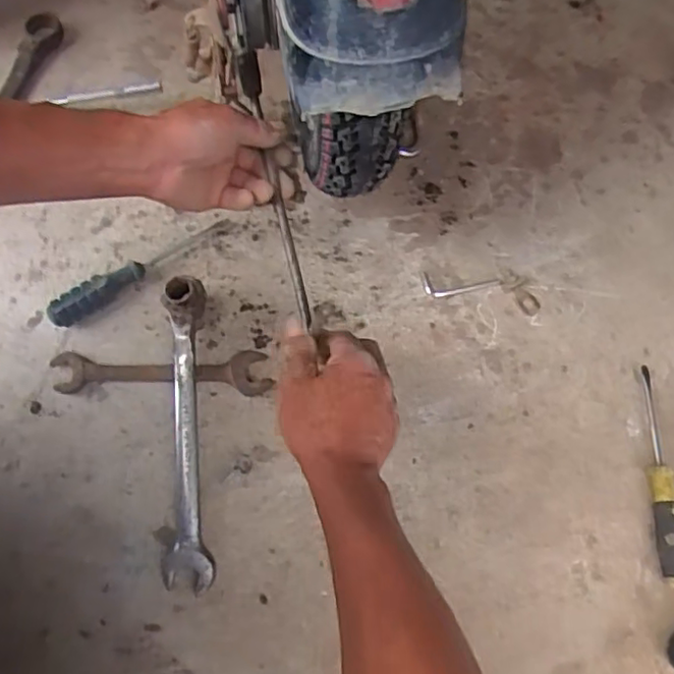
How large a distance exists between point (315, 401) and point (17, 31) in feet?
1.960

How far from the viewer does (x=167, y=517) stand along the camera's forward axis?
566 millimetres

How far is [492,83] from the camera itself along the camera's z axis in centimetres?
76.5

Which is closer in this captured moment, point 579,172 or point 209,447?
point 209,447

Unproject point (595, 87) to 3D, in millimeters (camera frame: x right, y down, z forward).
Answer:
(306, -296, 763)

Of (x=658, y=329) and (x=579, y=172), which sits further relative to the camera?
(x=579, y=172)

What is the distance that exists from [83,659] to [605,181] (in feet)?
2.286

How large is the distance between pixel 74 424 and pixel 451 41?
1.494ft

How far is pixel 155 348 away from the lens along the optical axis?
619 millimetres

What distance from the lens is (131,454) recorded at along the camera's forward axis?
0.587 meters

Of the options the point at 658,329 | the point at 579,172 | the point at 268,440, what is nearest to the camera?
the point at 268,440

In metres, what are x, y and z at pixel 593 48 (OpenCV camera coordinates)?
(0.315, -0.356, 0.792)

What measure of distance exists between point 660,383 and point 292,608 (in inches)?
16.14

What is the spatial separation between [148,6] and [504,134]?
459 millimetres

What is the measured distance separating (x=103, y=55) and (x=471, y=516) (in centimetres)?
64.6

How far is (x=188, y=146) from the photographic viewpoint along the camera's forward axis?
49.3 centimetres

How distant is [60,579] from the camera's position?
1.808 ft

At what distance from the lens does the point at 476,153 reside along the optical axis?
720 millimetres

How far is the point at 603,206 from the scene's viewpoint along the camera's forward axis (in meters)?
0.704

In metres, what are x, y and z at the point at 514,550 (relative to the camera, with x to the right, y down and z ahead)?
(0.156, 0.187, 0.564)

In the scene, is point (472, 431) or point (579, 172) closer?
point (472, 431)

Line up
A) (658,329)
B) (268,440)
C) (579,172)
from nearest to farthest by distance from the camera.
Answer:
(268,440) < (658,329) < (579,172)

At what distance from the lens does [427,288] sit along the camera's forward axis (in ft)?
2.131
